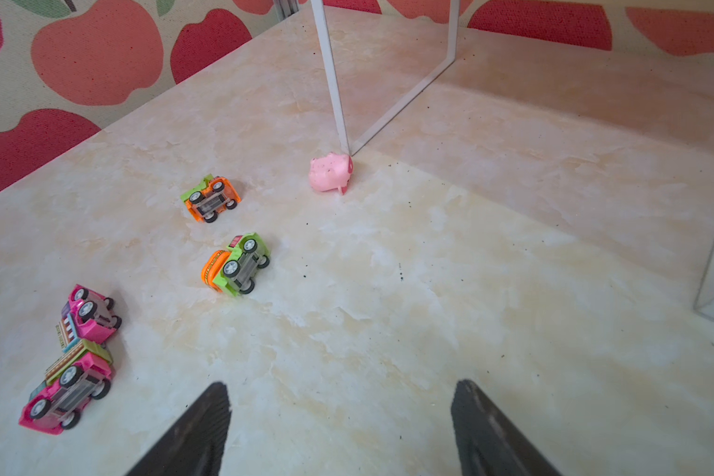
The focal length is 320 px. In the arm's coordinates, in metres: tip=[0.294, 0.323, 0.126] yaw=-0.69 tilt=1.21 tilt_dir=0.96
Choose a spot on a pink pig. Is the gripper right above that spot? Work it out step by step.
Pink pig: at (331, 169)
Where the gripper would land: (377, 454)
Offset right in the picture ≈ -0.021 m
Offset up in the picture ≈ 0.197 m
Picture right, in the arm's axes = (cos(yaw), sin(yaw)) = (cos(-0.69), sin(-0.69)) = (0.771, -0.637)
Picture up, in the arm's axes = (-sin(yaw), cos(yaw)) = (0.637, 0.771)
Move = offset right × picture right + offset up × picture up = -0.021 × (0.771, -0.637) + 0.197 × (0.637, 0.771) = (0.109, 0.165) m
Goal = tip + move = (0.294, 0.323) + (0.109, 0.165) = (0.403, 0.488) m
Distance to move = √(0.109² + 0.165²) = 0.198 m
Lined up (within 0.02 m)? 0.198 ≥ 0.02, so no
